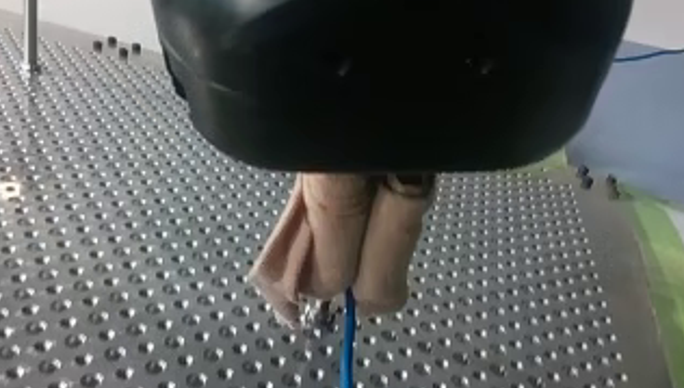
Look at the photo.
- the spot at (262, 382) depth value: 30.2 centimetres
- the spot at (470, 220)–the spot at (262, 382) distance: 26.8 centimetres
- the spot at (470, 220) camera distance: 52.1 centimetres
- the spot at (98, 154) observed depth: 47.9 centimetres
